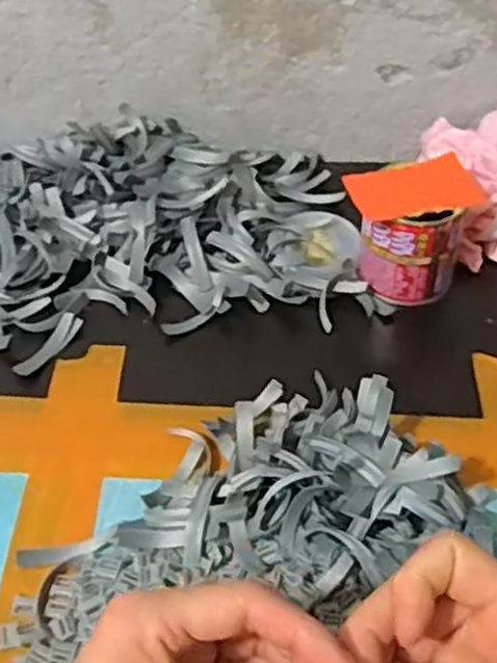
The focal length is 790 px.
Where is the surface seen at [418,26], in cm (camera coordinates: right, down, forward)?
(12.2, -21.7, 57.4)

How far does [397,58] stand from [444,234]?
17.2 centimetres

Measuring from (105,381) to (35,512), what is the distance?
9.8 centimetres

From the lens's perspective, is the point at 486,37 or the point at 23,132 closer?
the point at 486,37

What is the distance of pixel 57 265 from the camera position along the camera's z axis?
1.821ft

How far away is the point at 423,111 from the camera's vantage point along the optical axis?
62.0cm

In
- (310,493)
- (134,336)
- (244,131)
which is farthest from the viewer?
(244,131)

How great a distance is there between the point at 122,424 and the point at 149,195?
177 millimetres

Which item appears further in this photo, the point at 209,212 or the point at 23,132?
the point at 23,132

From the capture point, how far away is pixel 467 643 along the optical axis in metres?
0.288

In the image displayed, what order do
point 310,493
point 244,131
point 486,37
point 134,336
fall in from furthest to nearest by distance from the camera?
point 244,131
point 486,37
point 134,336
point 310,493

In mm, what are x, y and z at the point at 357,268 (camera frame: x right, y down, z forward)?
(76, -43, 552)

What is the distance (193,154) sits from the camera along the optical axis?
1.950 ft

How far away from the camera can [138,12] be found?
0.582 meters

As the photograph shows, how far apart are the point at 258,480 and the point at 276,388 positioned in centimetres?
7.7

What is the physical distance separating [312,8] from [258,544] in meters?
0.380

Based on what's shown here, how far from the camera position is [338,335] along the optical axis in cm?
51.2

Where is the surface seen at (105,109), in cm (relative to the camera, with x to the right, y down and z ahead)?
(-11.1, -17.2, 63.5)

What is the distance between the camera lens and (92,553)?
1.322 ft

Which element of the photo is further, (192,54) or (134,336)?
(192,54)

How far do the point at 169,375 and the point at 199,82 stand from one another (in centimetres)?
24.6

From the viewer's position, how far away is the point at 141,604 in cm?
27.0

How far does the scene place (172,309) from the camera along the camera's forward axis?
0.541 m
